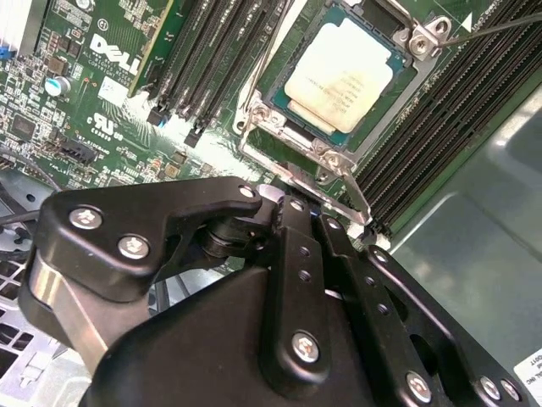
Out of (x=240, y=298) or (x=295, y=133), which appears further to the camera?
(x=295, y=133)

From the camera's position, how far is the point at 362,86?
0.552 feet

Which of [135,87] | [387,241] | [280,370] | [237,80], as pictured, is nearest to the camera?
[280,370]

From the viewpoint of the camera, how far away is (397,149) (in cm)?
19.0

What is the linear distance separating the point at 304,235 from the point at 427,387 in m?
0.050

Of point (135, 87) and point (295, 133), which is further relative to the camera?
point (295, 133)

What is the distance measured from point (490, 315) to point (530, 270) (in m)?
0.024

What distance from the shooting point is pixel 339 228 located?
128 millimetres

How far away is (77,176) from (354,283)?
181mm

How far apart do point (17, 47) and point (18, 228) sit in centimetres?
13.2

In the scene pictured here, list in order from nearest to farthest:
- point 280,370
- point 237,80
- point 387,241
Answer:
point 280,370 < point 237,80 < point 387,241

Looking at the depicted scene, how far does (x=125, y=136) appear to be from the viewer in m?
0.189

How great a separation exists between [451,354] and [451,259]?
0.096 meters

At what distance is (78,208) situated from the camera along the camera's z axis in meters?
0.071

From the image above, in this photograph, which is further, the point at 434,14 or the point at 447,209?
the point at 447,209

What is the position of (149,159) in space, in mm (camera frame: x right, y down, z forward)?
(-70, -25, 196)

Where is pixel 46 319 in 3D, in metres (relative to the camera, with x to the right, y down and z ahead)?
(-0.051, 0.027, 0.075)

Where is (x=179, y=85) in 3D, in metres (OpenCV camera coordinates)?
(-0.047, -0.060, 0.172)

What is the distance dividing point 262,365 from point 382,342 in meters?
0.028

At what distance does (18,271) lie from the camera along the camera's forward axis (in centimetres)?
22.0

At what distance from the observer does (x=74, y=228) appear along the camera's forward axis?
65mm

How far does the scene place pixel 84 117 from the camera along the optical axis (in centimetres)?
18.4

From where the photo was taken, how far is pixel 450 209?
0.192 m
